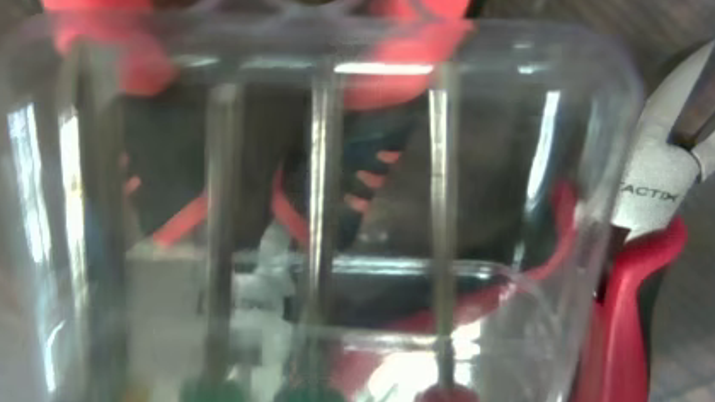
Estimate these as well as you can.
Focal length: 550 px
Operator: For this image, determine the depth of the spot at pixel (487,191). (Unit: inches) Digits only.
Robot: 4.0
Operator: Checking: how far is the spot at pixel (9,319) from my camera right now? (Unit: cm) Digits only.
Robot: 13.3
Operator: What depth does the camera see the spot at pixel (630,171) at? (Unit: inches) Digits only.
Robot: 3.8
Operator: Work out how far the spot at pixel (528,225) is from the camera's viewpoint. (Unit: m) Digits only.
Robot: 0.105
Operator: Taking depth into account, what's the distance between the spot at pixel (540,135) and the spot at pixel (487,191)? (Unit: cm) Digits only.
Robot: 1.3
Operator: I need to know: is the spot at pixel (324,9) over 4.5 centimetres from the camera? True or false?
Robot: true
